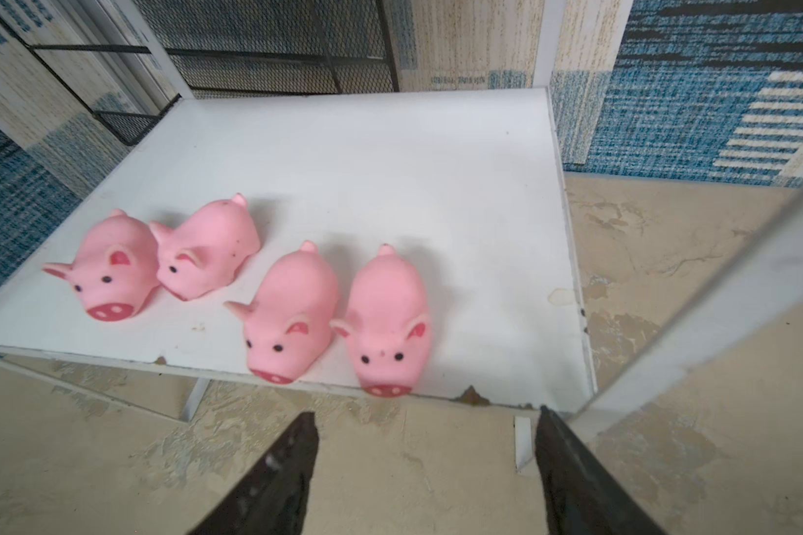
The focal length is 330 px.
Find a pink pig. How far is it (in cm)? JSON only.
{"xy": [110, 273], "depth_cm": 14.1}
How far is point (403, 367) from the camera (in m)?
0.110
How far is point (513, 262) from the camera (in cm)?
14.8
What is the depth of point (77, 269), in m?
0.139
